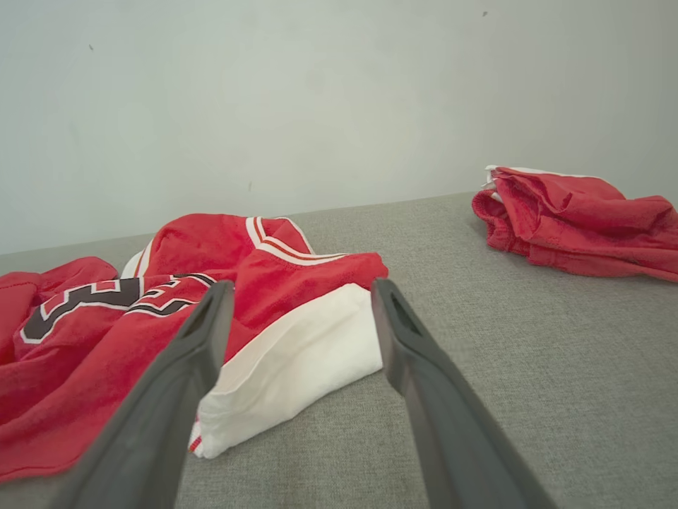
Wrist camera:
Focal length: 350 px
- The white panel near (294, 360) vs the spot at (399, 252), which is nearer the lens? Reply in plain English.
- The nearer to the camera, of the white panel near (294, 360) and the spot at (399, 252), is the white panel near (294, 360).
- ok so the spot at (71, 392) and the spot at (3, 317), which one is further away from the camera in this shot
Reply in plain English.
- Measured from the camera, the farther of the spot at (71, 392) and the spot at (3, 317) is the spot at (3, 317).
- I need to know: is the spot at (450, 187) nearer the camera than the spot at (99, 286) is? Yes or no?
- No
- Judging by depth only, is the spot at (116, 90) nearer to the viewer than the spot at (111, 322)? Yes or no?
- No
